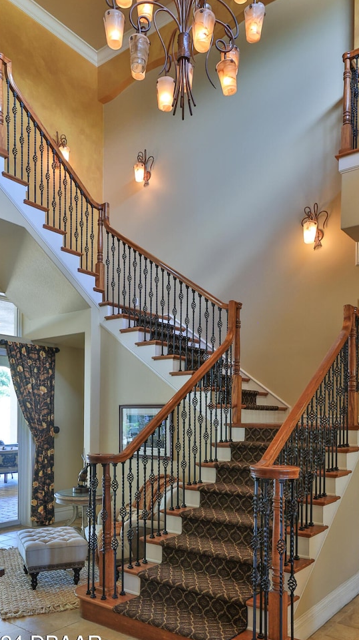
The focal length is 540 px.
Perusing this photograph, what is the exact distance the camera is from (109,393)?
6823 millimetres

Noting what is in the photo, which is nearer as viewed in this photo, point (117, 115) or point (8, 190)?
point (8, 190)

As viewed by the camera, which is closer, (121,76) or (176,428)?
(176,428)

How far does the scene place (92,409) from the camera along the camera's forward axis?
6.80 metres

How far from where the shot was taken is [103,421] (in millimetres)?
6867

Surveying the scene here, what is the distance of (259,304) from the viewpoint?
6836mm

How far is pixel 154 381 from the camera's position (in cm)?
645

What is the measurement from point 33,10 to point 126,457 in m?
7.09

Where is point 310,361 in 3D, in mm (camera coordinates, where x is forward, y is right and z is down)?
(6339, 1518, 483)

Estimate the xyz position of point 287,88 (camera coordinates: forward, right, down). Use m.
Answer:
(6.75, 1.36, -2.92)

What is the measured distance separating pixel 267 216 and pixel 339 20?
2.42 meters

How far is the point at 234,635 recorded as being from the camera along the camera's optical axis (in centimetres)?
354

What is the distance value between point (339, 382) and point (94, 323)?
10.4 feet

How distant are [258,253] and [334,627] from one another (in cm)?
418

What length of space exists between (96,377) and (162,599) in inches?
127

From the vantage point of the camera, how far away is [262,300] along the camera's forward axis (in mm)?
6811

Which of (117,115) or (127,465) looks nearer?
(127,465)

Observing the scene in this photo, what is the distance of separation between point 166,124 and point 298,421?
5709 millimetres

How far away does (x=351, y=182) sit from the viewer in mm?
5167

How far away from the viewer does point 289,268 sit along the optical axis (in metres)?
6.57

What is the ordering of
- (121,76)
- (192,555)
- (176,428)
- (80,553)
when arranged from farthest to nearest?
(121,76) → (176,428) → (80,553) → (192,555)

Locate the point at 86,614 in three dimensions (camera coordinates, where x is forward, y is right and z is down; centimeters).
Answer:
(424, -71, 225)

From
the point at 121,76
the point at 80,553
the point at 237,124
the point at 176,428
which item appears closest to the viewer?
the point at 80,553
